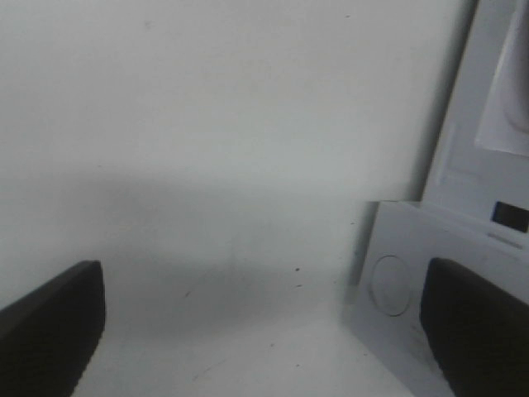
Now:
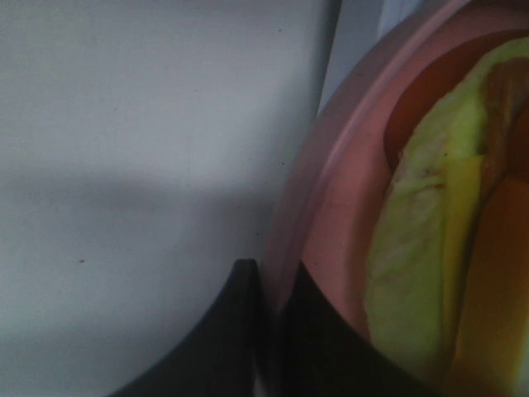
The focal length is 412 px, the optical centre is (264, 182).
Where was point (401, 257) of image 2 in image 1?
out of view
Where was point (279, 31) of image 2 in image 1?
out of view
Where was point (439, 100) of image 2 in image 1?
out of view
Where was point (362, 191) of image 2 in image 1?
out of view
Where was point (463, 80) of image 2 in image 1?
out of view
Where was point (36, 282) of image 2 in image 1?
[325, 27]
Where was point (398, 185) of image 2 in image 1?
out of view
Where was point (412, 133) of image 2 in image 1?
out of view
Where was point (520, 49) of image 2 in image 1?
out of view
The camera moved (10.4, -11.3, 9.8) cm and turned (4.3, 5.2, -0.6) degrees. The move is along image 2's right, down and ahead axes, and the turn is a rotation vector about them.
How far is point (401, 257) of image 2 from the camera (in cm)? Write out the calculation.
Match in image 1: out of view, so can't triangulate
Depth ≈ 12.5 cm
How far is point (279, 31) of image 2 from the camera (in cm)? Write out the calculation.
Match in image 1: out of view, so can't triangulate
Depth ≈ 19.2 cm
